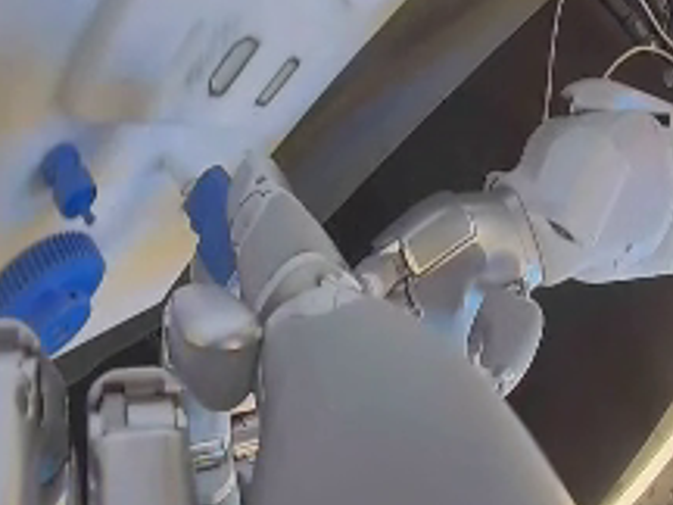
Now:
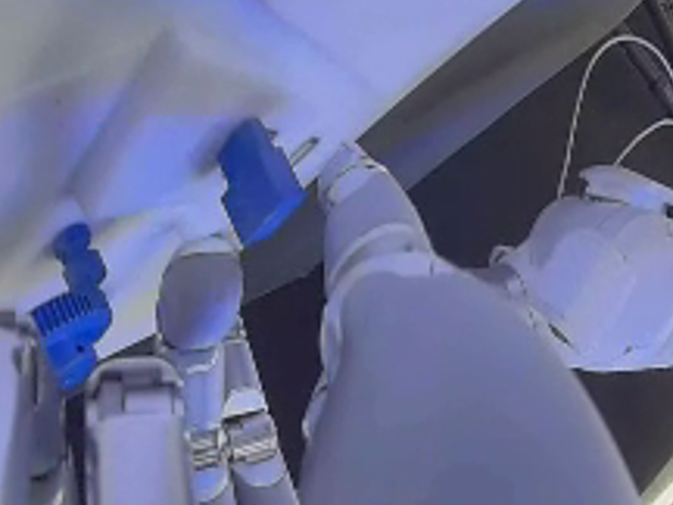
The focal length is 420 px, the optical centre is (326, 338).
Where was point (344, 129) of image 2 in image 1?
[325, 52]
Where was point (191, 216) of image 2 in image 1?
[181, 148]
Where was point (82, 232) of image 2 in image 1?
[72, 153]
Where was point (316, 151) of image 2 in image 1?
[298, 73]
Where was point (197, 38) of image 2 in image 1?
out of view
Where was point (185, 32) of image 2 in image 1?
out of view
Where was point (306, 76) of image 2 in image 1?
out of view
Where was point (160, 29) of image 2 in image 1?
out of view
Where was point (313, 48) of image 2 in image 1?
out of view
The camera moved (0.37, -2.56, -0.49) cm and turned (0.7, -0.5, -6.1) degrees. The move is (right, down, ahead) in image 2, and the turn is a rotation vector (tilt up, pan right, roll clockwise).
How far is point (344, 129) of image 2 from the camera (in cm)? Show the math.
Same point in image 1: (325, 52)
Lens distortion: too large to triangulate
Depth ≈ 18.6 cm
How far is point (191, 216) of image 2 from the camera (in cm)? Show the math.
Same point in image 1: (181, 148)
Lens distortion: too large to triangulate
Depth ≈ 17.4 cm
